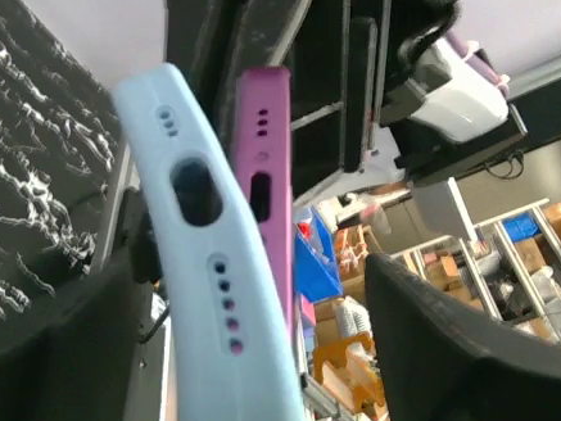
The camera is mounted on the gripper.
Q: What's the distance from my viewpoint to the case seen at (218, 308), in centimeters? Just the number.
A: 7.0
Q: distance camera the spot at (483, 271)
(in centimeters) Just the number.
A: 405.8
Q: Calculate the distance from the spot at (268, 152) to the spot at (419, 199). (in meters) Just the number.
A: 1.231
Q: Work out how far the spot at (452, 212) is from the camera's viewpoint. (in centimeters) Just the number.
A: 117.0
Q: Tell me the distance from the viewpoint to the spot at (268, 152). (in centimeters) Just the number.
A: 10.5
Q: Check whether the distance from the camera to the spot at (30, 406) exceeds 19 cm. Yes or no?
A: no
